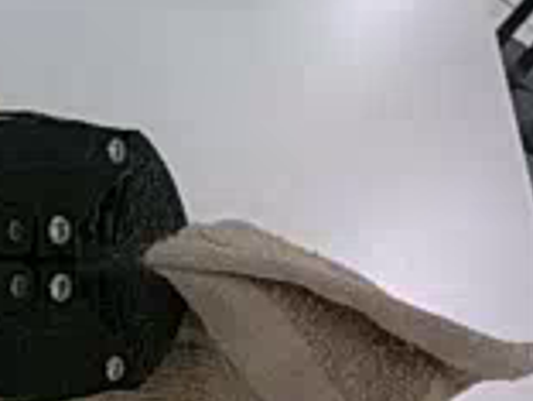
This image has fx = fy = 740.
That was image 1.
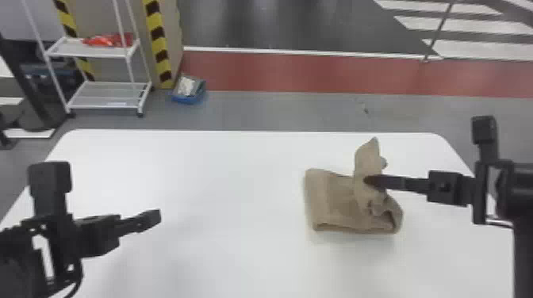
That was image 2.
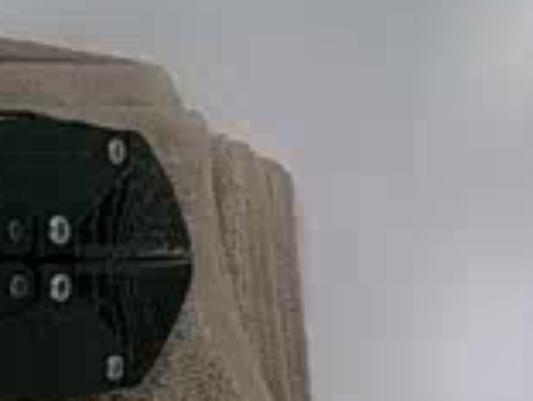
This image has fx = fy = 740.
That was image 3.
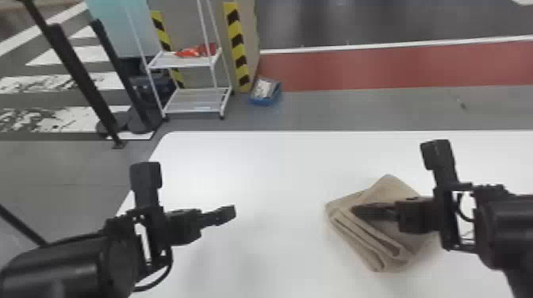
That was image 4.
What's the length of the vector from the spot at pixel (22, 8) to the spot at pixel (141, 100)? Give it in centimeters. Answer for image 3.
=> 5.4 cm
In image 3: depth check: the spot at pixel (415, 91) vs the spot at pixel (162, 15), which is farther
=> The spot at pixel (415, 91)
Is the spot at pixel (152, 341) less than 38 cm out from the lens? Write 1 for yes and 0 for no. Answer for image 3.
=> 1
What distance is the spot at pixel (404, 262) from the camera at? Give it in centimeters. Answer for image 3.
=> 28.3 cm
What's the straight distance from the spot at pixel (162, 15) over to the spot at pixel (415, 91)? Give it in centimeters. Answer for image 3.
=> 11.6 cm
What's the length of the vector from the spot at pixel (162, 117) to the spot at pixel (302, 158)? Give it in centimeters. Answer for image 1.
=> 8.5 cm
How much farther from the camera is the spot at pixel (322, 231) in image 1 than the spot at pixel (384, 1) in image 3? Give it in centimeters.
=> 7.0 cm
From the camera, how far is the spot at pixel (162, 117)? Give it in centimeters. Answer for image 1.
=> 42.6 cm
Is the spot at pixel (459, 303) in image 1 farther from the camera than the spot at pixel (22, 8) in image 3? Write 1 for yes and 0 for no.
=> 1
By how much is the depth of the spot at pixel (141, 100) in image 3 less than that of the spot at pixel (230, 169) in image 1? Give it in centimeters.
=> 18.6 cm
